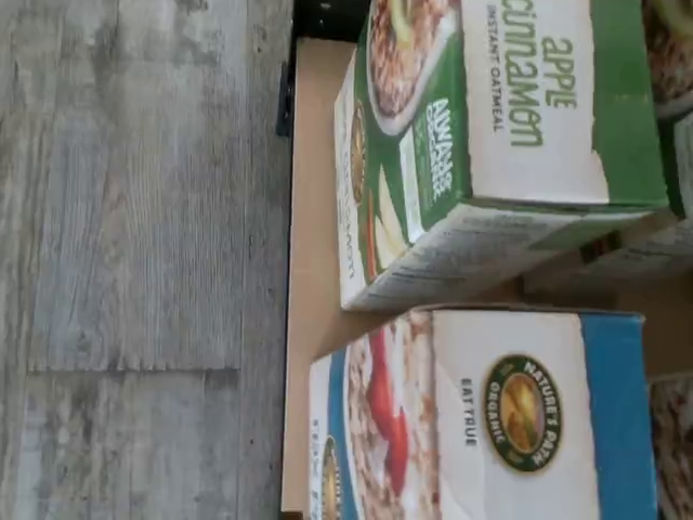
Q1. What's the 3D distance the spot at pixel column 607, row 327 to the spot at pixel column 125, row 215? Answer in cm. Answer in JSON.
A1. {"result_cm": 35.9}

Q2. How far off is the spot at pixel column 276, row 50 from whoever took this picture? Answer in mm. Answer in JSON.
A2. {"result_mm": 498}

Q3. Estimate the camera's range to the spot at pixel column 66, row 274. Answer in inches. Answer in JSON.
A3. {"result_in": 17.2}

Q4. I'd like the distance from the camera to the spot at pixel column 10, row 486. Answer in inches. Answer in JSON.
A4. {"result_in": 15.8}

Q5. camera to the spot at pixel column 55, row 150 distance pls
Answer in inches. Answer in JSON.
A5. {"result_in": 17.9}

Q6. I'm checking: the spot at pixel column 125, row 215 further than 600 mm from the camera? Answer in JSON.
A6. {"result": false}

